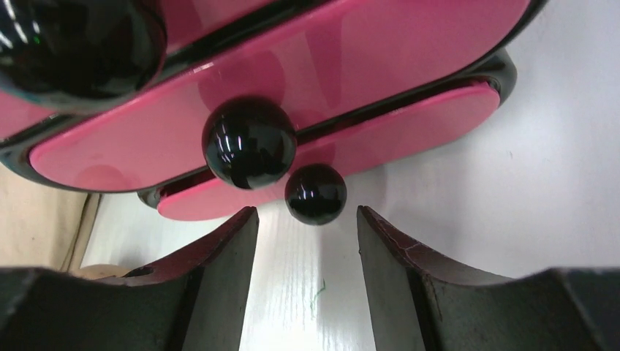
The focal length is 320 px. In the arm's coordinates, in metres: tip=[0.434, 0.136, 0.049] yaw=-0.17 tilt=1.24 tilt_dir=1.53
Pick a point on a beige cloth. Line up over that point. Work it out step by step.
Beige cloth: at (48, 213)
Going straight down, the gripper lands at: (305, 212)
Gap right in the image ≈ -0.222 m
Gap up in the image ≈ 0.019 m
Image right, in the arm's axes = (cos(yaw), sin(yaw)) = (cos(-0.17), sin(-0.17)) = (0.986, -0.169)
Image up, in the arm's axes = (-sin(yaw), cos(yaw)) = (0.169, 0.986)
Move = gap right * image right + gap up * image up = -0.222 * (0.986, -0.169) + 0.019 * (0.169, 0.986) = (-0.216, 0.056) m
New position = tip + move = (0.434, 0.136) + (-0.216, 0.056) = (0.218, 0.192) m
Distance to move = sqrt((-0.216)^2 + 0.056^2) = 0.223 m
Lined up to begin with (within 0.02 m)? 0.223 >= 0.02, so no
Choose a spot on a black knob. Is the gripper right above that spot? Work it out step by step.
Black knob: at (315, 193)
Going straight down, the gripper lands at: (305, 212)
Gap right in the image ≈ 0.008 m
Gap up in the image ≈ 0.006 m
Image right, in the arm's axes = (cos(yaw), sin(yaw)) = (cos(-0.17), sin(-0.17)) = (0.986, -0.169)
Image up, in the arm's axes = (-sin(yaw), cos(yaw)) = (0.169, 0.986)
Move = gap right * image right + gap up * image up = 0.008 * (0.986, -0.169) + 0.006 * (0.169, 0.986) = (0.009, 0.005) m
New position = tip + move = (0.434, 0.136) + (0.009, 0.005) = (0.443, 0.141) m
Distance to move = sqrt(0.009^2 + 0.005^2) = 0.010 m
Lined up (within 0.02 m)? 0.010 < 0.02, so yes
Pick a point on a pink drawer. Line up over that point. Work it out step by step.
Pink drawer: at (360, 50)
Going straight down, the gripper lands at: (305, 212)
Gap right in the image ≈ 0.041 m
Gap up in the image ≈ 0.030 m
Image right, in the arm's axes = (cos(yaw), sin(yaw)) = (cos(-0.17), sin(-0.17)) = (0.986, -0.169)
Image up, in the arm's axes = (-sin(yaw), cos(yaw)) = (0.169, 0.986)
Move = gap right * image right + gap up * image up = 0.041 * (0.986, -0.169) + 0.030 * (0.169, 0.986) = (0.045, 0.023) m
New position = tip + move = (0.434, 0.136) + (0.045, 0.023) = (0.479, 0.159) m
Distance to move = sqrt(0.045^2 + 0.023^2) = 0.051 m
Lined up to begin with (within 0.02 m)? 0.051 >= 0.02, so no
